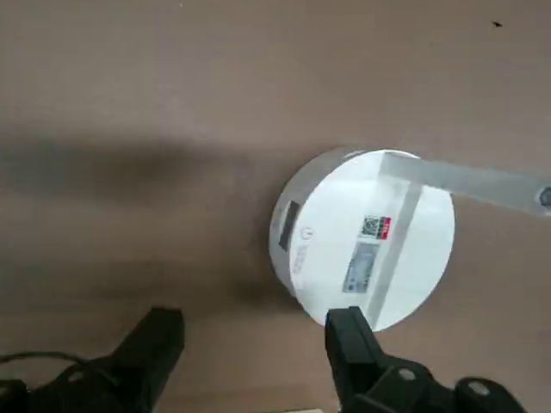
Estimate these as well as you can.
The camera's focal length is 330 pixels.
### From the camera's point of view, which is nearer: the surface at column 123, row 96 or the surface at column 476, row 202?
The surface at column 123, row 96

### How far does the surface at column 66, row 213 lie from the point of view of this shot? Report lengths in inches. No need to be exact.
Approx. 7in

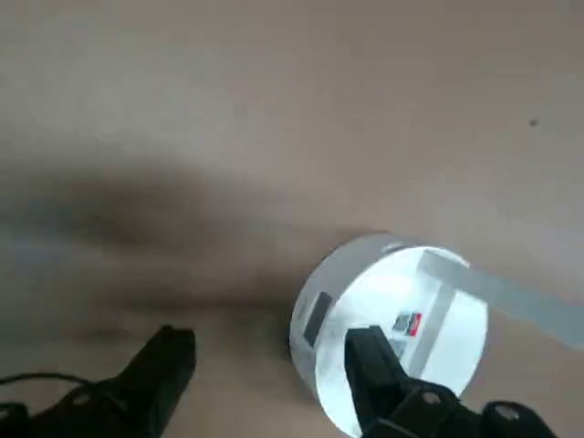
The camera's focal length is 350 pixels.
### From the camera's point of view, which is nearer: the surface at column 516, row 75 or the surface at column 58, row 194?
The surface at column 58, row 194

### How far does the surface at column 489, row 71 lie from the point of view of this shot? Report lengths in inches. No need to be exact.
Approx. 9in

